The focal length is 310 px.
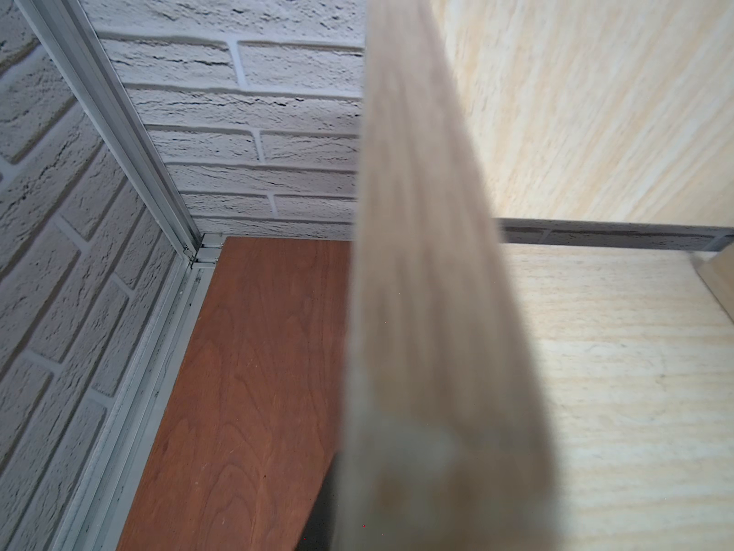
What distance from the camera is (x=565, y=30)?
86 millimetres

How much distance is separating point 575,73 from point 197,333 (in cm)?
45.6

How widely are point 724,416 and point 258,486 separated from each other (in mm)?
363

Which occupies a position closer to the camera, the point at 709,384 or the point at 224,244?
the point at 709,384

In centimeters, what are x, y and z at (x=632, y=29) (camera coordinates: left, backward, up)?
(-7.6, -8.6, 6.6)

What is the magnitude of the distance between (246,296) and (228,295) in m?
0.027

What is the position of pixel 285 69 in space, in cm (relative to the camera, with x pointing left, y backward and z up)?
(8.9, -34.3, 21.1)

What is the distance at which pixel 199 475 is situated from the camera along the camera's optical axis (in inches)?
12.95

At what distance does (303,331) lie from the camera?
42.1cm

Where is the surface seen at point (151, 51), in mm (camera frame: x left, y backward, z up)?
(229, -338, 223)

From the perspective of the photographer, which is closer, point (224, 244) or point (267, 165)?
point (267, 165)

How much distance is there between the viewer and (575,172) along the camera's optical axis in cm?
12.0

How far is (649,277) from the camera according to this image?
148 mm

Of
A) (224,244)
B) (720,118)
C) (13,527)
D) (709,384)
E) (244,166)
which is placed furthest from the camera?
(224,244)

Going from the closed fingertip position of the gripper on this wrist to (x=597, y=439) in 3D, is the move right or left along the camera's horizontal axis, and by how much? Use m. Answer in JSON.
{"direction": "right", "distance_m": 0.085}

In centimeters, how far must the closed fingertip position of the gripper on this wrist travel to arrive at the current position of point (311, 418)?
29.4

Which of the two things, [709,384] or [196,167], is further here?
[196,167]

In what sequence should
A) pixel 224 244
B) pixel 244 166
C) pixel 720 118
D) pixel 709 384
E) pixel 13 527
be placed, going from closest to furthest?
pixel 720 118
pixel 709 384
pixel 13 527
pixel 244 166
pixel 224 244

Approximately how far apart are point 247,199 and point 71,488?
383mm

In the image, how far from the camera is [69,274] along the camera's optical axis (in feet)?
1.112

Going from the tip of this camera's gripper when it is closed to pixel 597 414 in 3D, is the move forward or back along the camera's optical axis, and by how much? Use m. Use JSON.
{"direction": "forward", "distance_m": 0.024}

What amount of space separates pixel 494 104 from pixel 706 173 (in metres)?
0.098

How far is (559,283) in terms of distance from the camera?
14.6cm

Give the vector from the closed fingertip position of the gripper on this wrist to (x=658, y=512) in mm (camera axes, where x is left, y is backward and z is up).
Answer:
(-101, -10, -27)

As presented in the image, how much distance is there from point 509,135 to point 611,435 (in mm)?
113

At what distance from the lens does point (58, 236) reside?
0.326 meters

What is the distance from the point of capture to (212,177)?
18.07 inches
